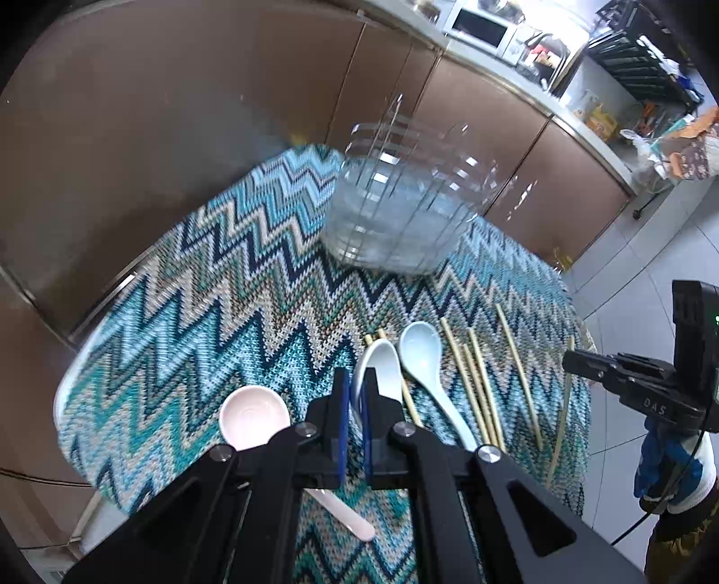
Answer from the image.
the surface at (486, 399) depth value = 0.248 metres
the surface at (437, 318) rearward offset from the surface at (233, 350) = 0.084 metres
the surface at (366, 304) depth (from camera) = 0.274 metres
distance from camera to the surface at (233, 289) = 0.237 metres
the surface at (442, 424) z-depth = 0.221 metres
sensor-to-surface at (468, 304) distance = 0.318 metres
the surface at (468, 304) to the surface at (233, 289) straight line = 0.263 metres
